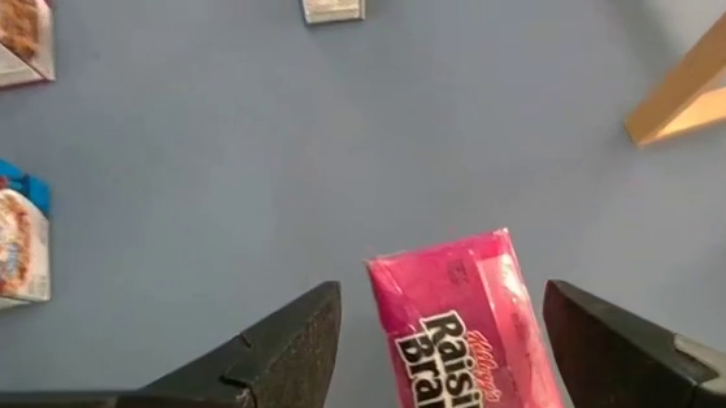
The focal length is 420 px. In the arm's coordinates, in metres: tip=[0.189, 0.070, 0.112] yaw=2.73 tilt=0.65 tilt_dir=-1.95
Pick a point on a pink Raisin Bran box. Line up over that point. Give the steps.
Pink Raisin Bran box: pixel (474, 343)
Spot straight below the gripper: (447, 305)
Offset right in the image ~ 0.007 m
Offset up in the image ~ -0.011 m
Image right, in the arm's axes = (cos(yaw), sin(yaw)) = (cos(2.73), sin(2.73)) = (-0.916, 0.400)
Image up, in the arm's axes = (-sin(yaw), cos(yaw)) = (-0.400, -0.916)
Move = offset right * image right + offset up * image up = 0.007 * (-0.916, 0.400) + (-0.011) * (-0.400, -0.916) = (-0.002, 0.013) m
New position = tip + move = (0.189, 0.070) + (-0.002, 0.013) = (0.187, 0.083) m
Length of the move = sqrt((-0.002)**2 + 0.013**2) = 0.013 m
Already lined up (within 0.02 m)? 0.013 < 0.02, so yes
